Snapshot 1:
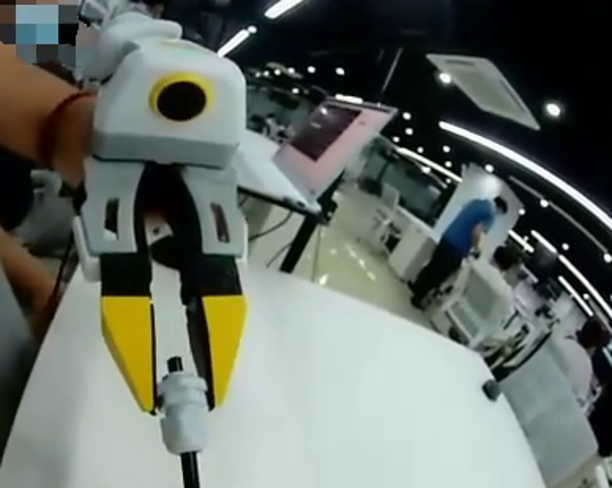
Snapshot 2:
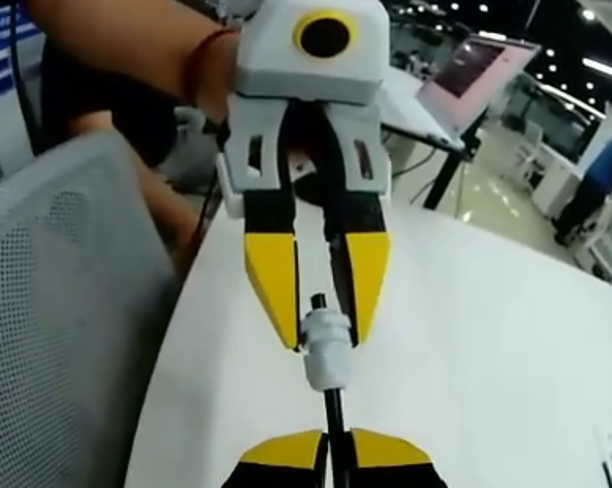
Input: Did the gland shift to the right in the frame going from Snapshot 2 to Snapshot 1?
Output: no
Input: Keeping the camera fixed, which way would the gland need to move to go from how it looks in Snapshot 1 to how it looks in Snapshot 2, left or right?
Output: right
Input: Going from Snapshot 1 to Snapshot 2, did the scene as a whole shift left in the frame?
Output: no
